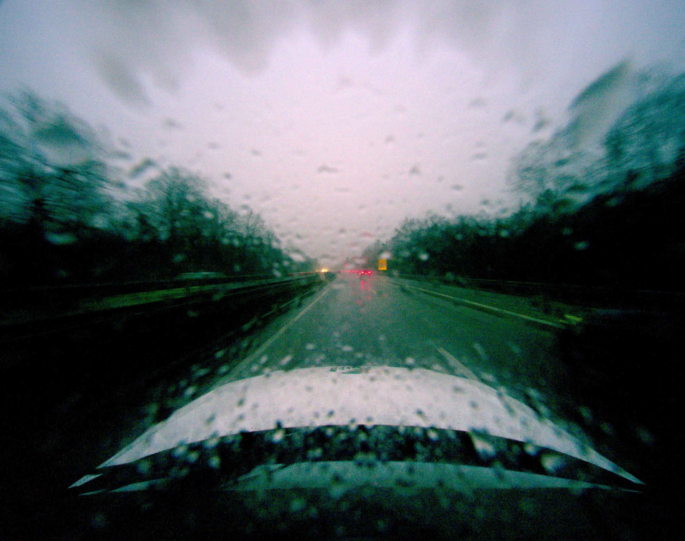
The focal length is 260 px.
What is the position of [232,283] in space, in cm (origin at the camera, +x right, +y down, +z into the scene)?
(-398, 49, 888)

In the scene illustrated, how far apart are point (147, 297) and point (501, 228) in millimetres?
31820

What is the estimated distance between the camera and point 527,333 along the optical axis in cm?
591

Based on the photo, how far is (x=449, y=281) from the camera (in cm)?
2592

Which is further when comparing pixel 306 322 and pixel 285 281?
pixel 285 281

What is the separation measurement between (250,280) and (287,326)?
4048 millimetres

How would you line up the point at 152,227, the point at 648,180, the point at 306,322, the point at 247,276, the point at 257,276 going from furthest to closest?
the point at 152,227 → the point at 648,180 → the point at 257,276 → the point at 247,276 → the point at 306,322

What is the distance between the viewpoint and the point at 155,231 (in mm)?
42253

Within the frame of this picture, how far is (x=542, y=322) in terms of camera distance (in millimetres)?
7282

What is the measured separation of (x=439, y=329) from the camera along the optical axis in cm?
648

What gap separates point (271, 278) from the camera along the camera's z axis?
13.0m

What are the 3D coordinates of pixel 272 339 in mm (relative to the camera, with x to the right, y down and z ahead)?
(-1671, 1546, 5684)

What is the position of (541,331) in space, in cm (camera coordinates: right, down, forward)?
(453, 144, 597)

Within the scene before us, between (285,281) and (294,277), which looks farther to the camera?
(294,277)

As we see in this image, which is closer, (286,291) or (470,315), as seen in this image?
(470,315)

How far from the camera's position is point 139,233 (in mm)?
41620

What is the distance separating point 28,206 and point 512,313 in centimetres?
4451

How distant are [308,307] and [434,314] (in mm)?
4933

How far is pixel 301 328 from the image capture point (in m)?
6.66

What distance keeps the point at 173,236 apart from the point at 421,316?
50.3 metres

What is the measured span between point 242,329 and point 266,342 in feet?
4.69

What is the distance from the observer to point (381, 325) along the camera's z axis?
23.0ft

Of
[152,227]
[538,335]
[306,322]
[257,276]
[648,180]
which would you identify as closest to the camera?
[538,335]
